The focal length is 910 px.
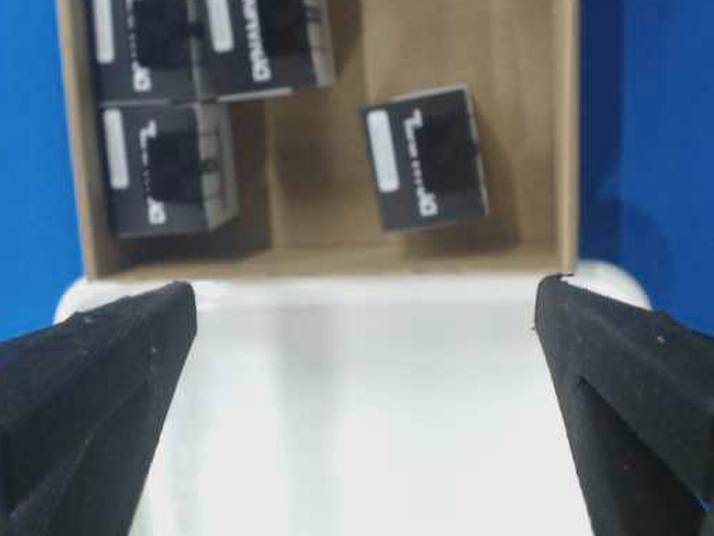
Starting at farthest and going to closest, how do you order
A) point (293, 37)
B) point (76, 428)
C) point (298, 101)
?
point (298, 101), point (293, 37), point (76, 428)

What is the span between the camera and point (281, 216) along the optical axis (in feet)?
1.554

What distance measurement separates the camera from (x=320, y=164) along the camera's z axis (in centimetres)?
46.6

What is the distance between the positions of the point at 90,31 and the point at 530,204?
22.0 cm

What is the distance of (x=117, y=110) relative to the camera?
41.6 centimetres

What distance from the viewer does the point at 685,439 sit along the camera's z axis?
0.326ft

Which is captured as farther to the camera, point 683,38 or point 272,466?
point 272,466

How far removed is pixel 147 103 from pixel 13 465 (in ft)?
1.118

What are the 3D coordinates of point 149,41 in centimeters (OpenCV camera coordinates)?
(-9.2, -10.0, 40.9)

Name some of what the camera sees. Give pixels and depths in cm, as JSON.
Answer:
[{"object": "lone box", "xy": [425, 157], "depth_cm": 40.5}]

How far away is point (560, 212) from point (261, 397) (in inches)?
7.47

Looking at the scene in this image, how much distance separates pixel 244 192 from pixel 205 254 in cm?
3.8

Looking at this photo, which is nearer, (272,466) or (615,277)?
(615,277)

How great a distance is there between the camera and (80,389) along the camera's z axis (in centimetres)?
10.9

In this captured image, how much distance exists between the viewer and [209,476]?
1.655ft

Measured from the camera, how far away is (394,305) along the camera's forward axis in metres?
0.473

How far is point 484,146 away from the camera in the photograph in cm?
45.2

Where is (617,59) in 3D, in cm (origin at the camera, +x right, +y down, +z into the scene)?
(12.2, -9.7, 43.6)
